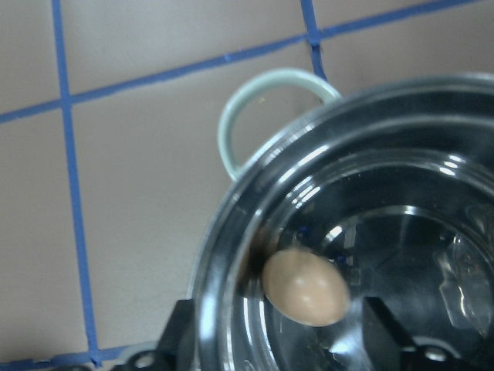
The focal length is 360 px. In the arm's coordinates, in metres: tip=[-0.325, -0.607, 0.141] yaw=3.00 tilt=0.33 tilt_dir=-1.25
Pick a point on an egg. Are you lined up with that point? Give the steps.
Egg: pixel (304, 286)
Spot straight below the gripper: (286, 297)
Gap right in the image ≈ 0.011 m
Gap up in the image ≈ 0.006 m
Image right, in the arm's axes = (cos(yaw), sin(yaw)) = (cos(3.00), sin(3.00)) = (-0.990, 0.141)
Image up, in the arm's axes = (-sin(yaw), cos(yaw)) = (-0.141, -0.990)
Move = gap right * image right + gap up * image up = 0.011 * (-0.990, 0.141) + 0.006 * (-0.141, -0.990) = (-0.012, -0.004) m
Goal = tip + move = (-0.325, -0.607) + (-0.012, -0.004) = (-0.337, -0.611) m
Length of the move = sqrt((-0.012)^2 + (-0.004)^2) = 0.013 m
Lined up (within 0.02 m)? 0.013 < 0.02, so yes
